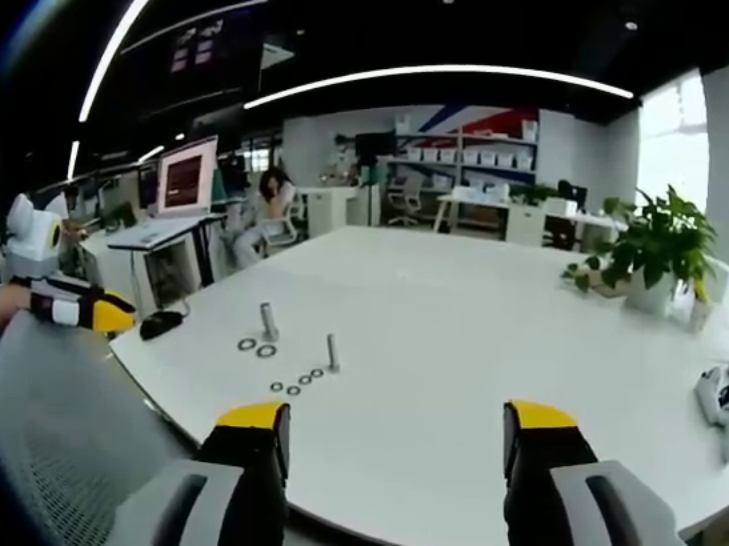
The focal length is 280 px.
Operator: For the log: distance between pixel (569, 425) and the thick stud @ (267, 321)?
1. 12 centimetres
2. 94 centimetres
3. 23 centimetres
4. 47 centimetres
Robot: 4.
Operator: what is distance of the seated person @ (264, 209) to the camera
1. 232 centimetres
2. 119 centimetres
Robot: 1.
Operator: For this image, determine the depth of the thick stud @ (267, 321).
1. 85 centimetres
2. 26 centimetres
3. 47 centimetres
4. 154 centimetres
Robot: 3.
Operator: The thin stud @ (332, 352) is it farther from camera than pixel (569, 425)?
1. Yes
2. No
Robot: 1.
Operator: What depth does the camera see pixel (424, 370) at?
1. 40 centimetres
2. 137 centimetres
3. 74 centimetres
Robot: 1.
